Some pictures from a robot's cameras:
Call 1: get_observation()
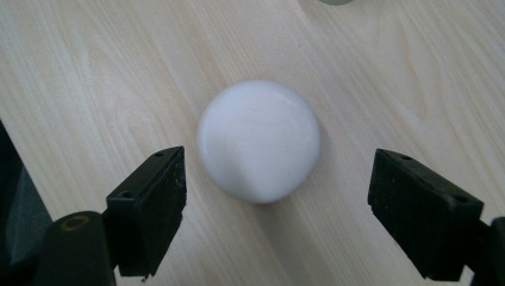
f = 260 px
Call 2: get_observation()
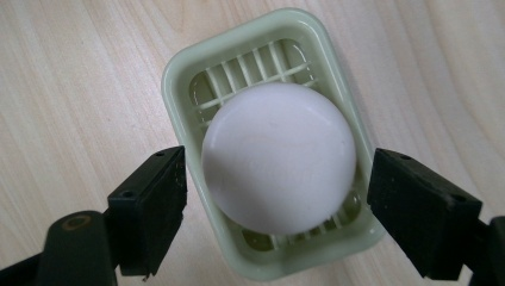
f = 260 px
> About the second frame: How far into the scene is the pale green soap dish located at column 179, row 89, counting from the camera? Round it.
approx. 13 cm
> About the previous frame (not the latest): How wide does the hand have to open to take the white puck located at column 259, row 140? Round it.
approx. 6 cm
